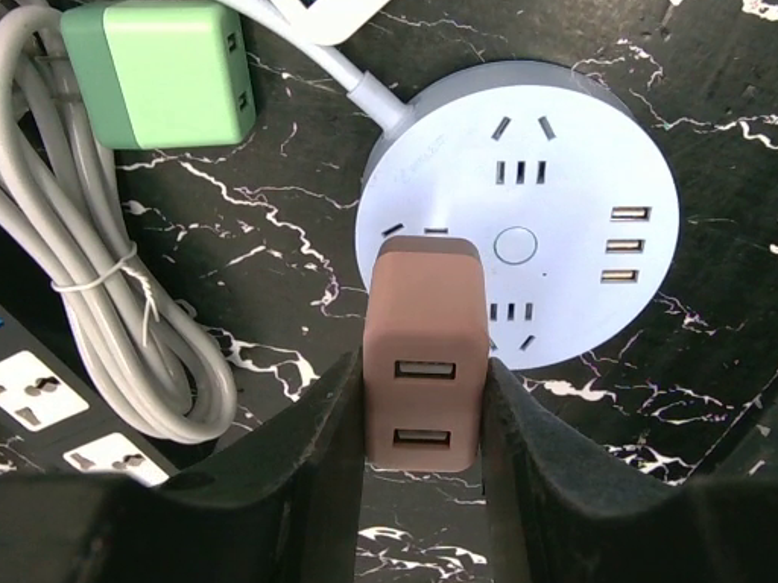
Horizontally speaking, is the loose green charger seen at column 169, row 73 between the brownish-pink plug seen at column 426, row 351 and the left edge of the image?
Answer:
yes
If a push sent the loose green charger seen at column 169, row 73 sliding away from the brownish-pink plug seen at column 426, row 351, which direction would it head from the camera's viewpoint, left or right?
Answer:
left
Ranked by vertical place in the image, with rank 1 nearest the top edge, which of the brownish-pink plug seen at column 426, row 351 or the round pale-blue power strip seen at column 520, row 231 has the lower-numbered rank?
Answer:
the round pale-blue power strip
Would the round pale-blue power strip seen at column 520, row 231 need a longer hook than the brownish-pink plug seen at column 426, row 351 to pull it in to the camera?
Answer:
yes
